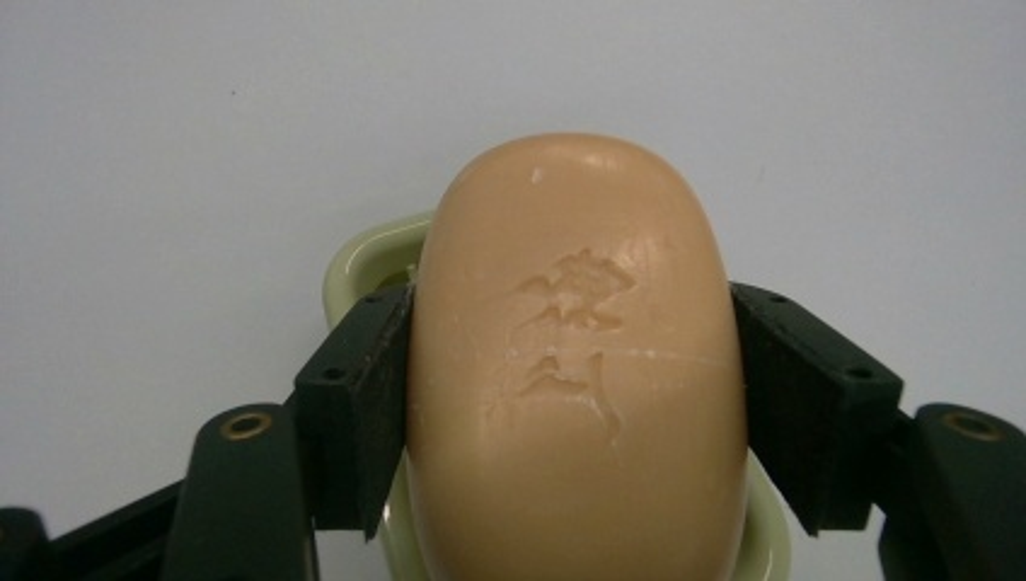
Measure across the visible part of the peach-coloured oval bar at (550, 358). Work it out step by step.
Real span ≈ 5.2 cm
Edges: (412, 358), (739, 358)
Span in the image = 739 - 412 = 327 px
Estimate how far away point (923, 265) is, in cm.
18.2
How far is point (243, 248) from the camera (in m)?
0.179
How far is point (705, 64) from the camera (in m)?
0.226
